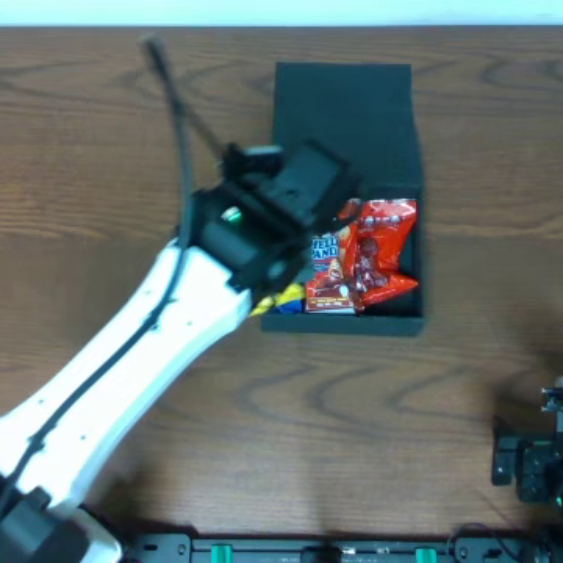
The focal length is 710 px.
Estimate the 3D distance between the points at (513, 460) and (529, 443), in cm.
3.5
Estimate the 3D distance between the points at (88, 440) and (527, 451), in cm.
45.7
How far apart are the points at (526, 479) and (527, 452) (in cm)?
3.2
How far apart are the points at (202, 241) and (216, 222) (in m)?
0.017
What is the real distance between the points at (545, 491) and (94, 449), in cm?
48.8
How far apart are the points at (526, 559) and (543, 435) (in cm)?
12.5
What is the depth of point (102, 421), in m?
0.422
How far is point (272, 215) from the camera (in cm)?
48.8
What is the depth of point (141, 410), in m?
0.460
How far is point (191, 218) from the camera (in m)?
0.477
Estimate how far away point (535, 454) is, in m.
0.700
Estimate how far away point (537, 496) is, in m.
0.719
